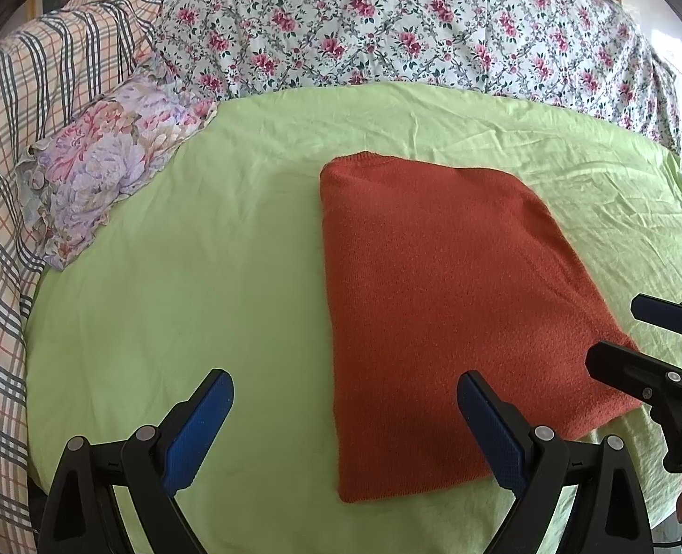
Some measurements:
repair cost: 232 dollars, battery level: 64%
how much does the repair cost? 232 dollars
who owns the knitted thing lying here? can't tell from the photo
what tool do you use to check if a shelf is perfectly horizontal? a spirit level
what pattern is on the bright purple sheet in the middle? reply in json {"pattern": "none, it's plain", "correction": "the sheet is light green, not purple"}
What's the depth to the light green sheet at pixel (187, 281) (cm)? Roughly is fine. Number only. 26
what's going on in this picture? a folded rust-red knitted garment lies on a light green sheet, with floral and plaid fabrics around the edges and black and blue gripper fingers in front.
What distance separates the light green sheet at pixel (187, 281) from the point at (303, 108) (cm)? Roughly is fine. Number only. 36
